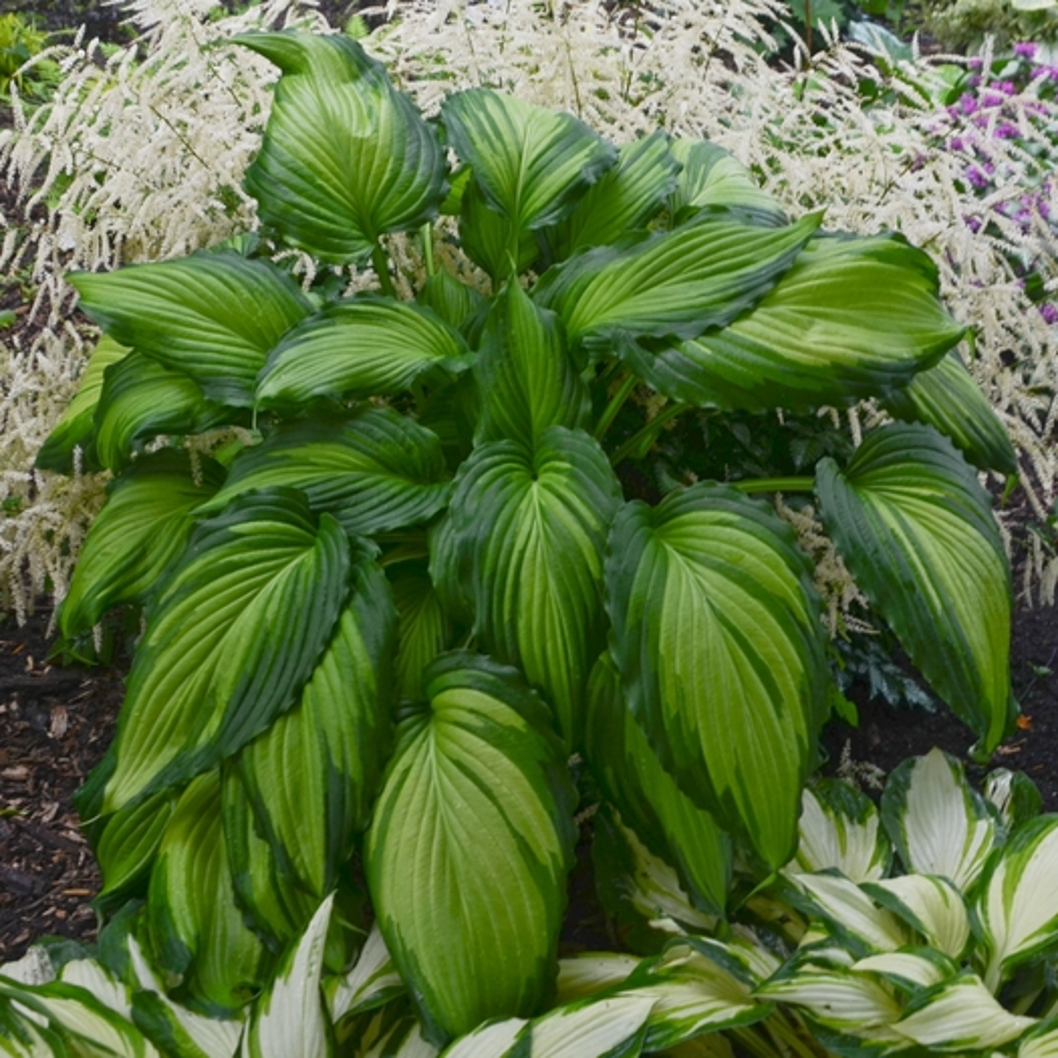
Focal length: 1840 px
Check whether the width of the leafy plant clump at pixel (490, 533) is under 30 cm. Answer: no
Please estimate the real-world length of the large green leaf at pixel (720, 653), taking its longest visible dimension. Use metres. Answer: Around 0.277 m, longest side.
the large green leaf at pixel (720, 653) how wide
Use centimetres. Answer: My estimate is 14.7 cm.
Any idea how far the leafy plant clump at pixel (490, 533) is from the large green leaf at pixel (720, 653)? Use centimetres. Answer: Close to 19.0 cm.
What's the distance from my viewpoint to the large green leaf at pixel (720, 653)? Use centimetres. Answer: It's 132.5 cm away.
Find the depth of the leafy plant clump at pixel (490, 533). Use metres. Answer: Looks like 1.359 m.
